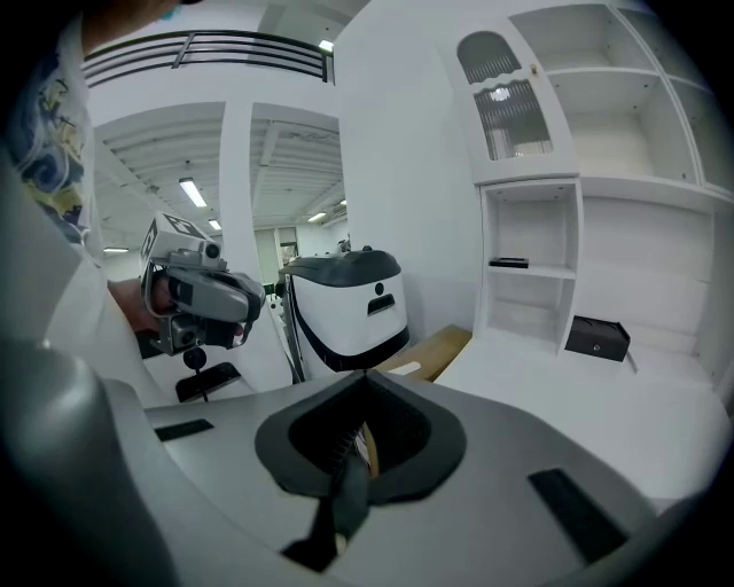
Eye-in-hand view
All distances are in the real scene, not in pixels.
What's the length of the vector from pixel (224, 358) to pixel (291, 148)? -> Roughly 2560 millimeters in a straight line.
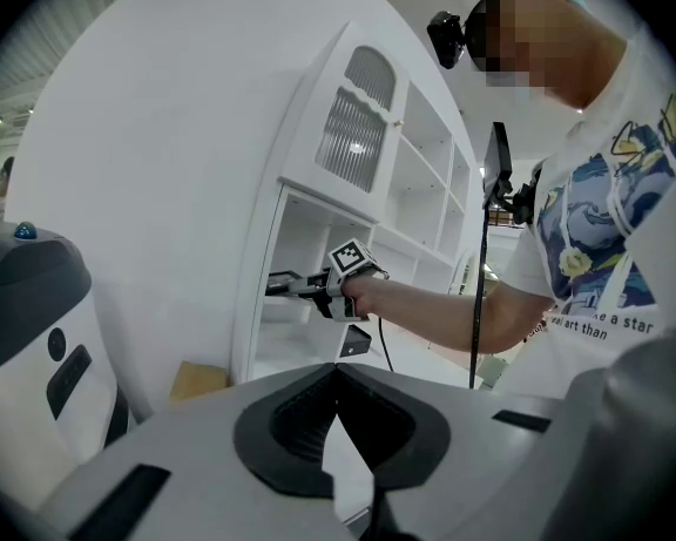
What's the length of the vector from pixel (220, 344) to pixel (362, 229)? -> Roughly 618 millimeters in a straight line.
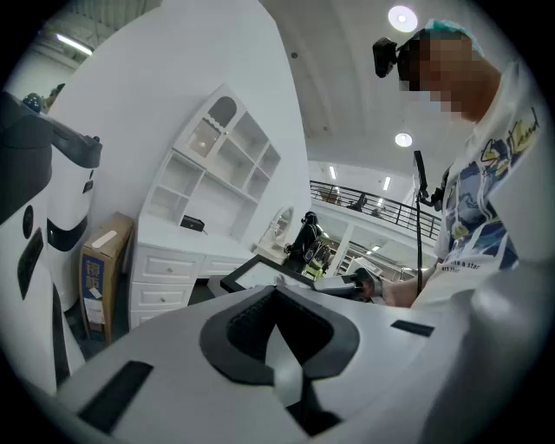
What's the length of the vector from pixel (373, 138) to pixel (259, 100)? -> Roughly 4508 millimeters in a straight line.
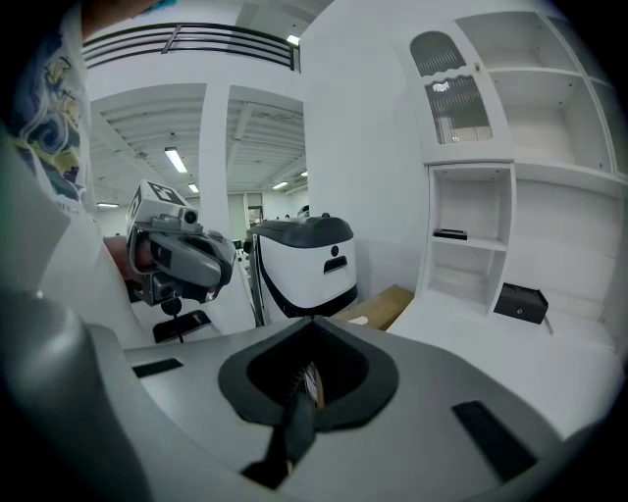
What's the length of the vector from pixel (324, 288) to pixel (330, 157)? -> Roughly 1003 millimeters in a straight line.
